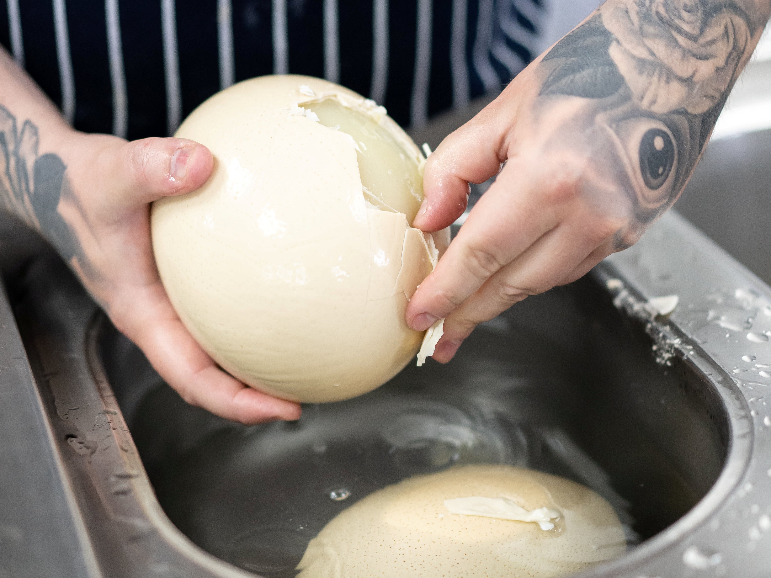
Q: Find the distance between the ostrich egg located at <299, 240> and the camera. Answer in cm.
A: 36.4 centimetres or so.
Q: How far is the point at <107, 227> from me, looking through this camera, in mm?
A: 423 millimetres.
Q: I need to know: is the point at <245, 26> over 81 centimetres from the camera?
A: no
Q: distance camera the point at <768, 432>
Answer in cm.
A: The camera is 36.5 centimetres from the point at <768, 432>.
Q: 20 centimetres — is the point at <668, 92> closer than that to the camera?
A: no
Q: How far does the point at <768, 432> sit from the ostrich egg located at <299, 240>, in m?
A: roughly 0.194 metres
